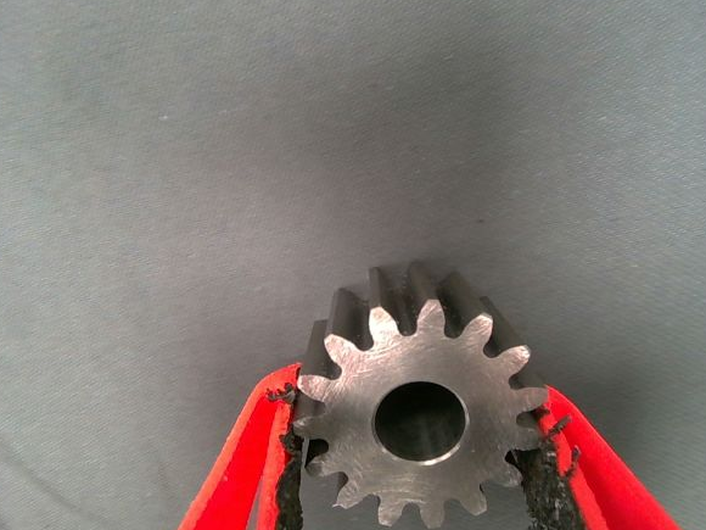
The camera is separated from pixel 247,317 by 3.9 in.
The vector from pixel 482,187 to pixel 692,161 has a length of 1.6 in.
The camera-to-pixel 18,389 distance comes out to 4.1 in.
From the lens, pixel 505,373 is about 2.9 in away.
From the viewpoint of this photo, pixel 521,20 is 3.3 in away.
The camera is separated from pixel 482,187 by 3.6 in.
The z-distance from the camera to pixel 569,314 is 3.8 in.
